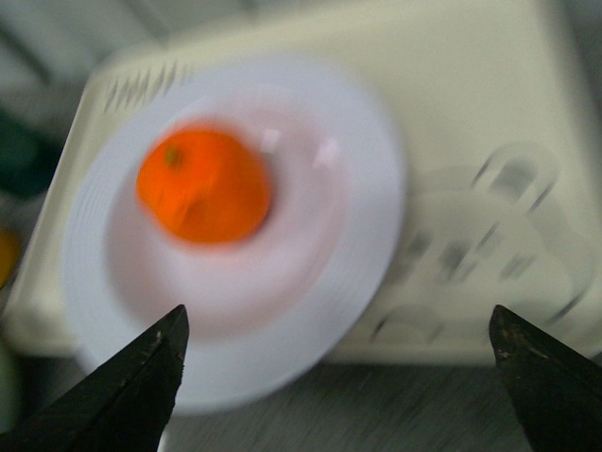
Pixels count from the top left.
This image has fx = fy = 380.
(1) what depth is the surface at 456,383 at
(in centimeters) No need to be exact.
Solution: 18 centimeters
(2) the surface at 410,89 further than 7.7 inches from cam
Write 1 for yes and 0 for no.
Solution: 1
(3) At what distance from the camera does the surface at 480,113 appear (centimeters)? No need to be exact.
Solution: 23 centimeters
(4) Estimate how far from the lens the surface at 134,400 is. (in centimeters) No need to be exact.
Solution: 7 centimeters
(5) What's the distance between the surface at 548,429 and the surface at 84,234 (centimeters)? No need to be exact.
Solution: 28 centimeters
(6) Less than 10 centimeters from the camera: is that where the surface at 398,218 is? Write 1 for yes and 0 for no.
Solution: 0
